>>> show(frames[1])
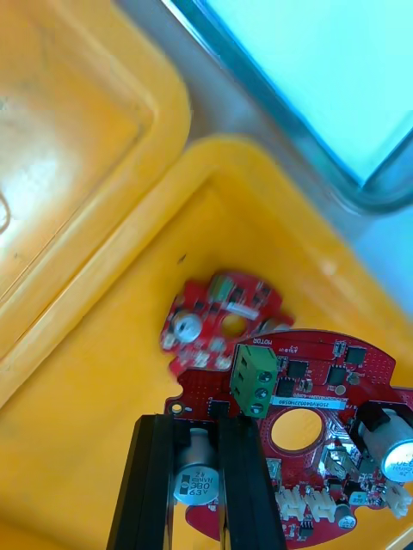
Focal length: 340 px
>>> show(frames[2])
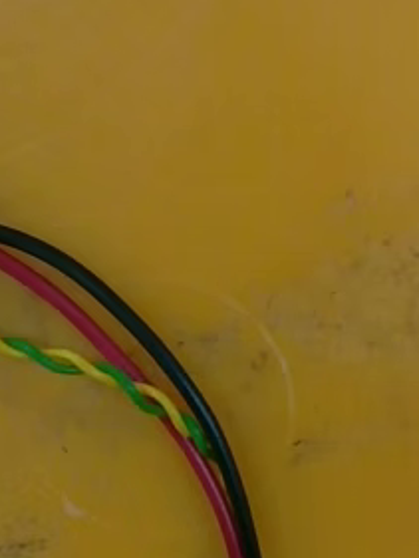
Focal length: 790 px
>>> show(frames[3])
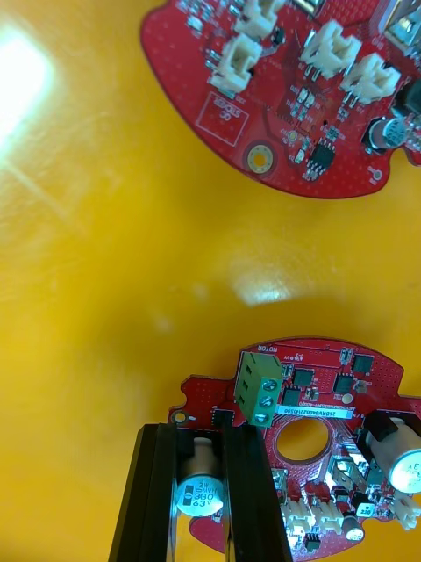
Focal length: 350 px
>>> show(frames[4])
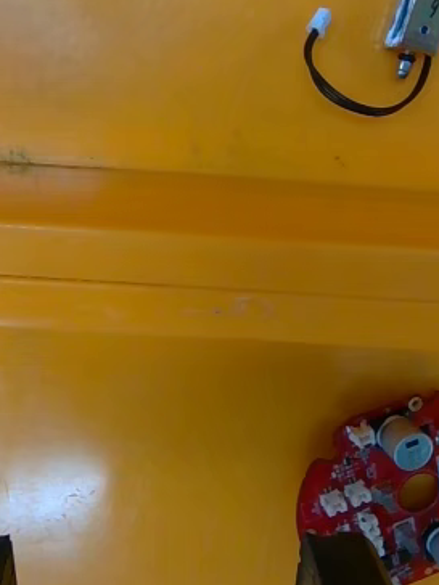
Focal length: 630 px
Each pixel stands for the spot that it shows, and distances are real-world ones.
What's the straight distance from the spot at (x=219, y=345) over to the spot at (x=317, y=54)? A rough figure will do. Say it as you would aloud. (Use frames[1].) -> seven inches
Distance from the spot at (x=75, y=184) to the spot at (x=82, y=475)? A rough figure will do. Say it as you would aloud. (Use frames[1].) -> nine inches
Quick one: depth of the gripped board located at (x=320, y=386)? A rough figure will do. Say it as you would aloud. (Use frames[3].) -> four inches
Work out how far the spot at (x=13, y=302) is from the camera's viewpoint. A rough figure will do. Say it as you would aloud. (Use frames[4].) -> seven inches
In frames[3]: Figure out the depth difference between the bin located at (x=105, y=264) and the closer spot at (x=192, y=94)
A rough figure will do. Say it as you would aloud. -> one inch
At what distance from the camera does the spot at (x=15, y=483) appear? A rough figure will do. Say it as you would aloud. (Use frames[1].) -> ten inches
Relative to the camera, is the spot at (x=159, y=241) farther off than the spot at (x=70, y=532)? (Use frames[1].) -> no
